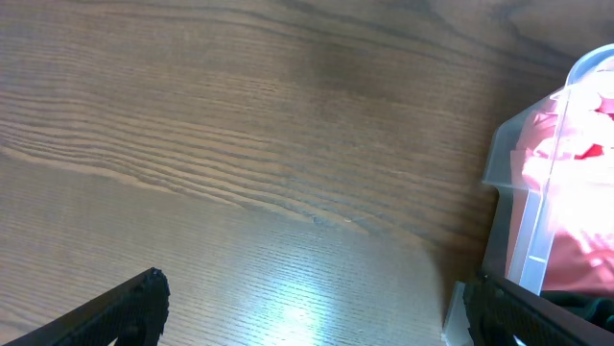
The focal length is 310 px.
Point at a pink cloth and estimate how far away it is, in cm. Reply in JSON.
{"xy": [580, 190], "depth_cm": 21.4}
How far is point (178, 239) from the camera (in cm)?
34.8
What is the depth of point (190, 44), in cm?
35.6
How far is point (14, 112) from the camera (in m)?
0.375
